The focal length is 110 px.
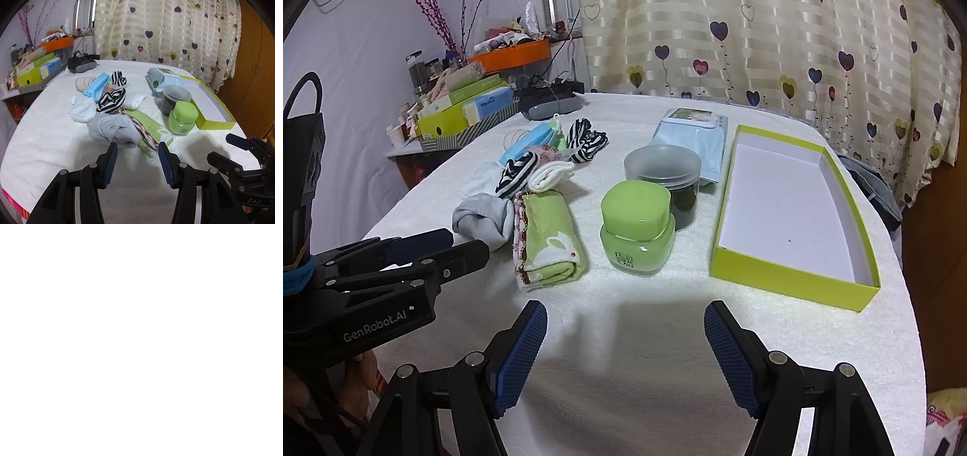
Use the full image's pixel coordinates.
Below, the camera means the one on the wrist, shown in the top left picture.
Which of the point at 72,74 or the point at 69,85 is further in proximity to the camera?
the point at 72,74

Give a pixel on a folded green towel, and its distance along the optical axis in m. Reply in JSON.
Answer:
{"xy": [149, 128], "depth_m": 0.177}

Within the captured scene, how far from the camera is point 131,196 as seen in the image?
0.119 meters

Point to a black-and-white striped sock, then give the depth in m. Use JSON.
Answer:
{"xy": [112, 101], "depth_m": 0.192}

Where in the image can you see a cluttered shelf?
[34, 69]

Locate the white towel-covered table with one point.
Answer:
[43,137]

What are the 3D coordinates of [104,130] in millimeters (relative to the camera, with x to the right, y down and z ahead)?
(-42, 18, 132)

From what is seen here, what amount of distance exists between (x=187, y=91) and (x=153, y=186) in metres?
0.224

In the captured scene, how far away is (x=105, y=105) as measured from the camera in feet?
0.631

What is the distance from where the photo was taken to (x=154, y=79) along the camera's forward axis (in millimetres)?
316

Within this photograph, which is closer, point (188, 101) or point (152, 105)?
point (188, 101)

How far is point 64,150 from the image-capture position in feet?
0.508

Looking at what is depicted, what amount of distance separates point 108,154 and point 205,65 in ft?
3.603

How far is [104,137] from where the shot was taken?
135 millimetres

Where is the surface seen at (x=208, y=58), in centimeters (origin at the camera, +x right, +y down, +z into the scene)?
(67.2, -54.7, 72.2)

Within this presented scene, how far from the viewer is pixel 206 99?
1.134 ft

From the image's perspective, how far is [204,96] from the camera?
0.360 m

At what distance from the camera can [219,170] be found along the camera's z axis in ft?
0.282

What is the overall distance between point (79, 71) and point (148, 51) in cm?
55.6

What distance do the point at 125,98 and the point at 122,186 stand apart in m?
0.153

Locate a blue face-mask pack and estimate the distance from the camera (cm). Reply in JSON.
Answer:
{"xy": [96, 85], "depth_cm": 24.5}

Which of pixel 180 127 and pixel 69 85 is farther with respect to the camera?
pixel 69 85
